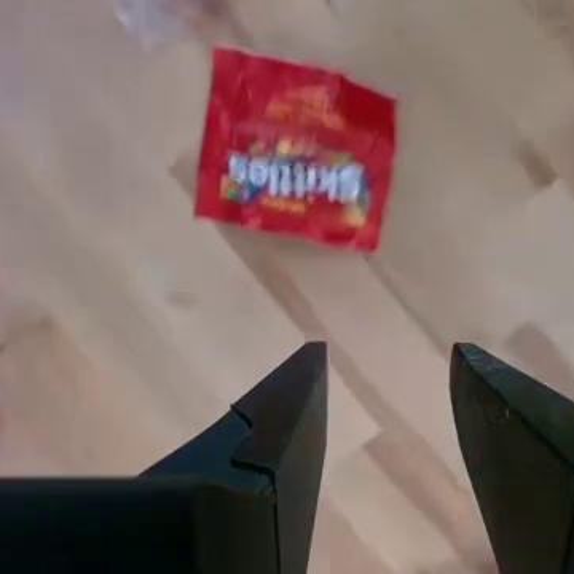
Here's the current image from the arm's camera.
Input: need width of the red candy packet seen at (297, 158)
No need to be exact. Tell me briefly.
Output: About 8 centimeters.
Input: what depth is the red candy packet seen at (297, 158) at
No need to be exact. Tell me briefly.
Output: It's roughly 22 centimeters from the lens.
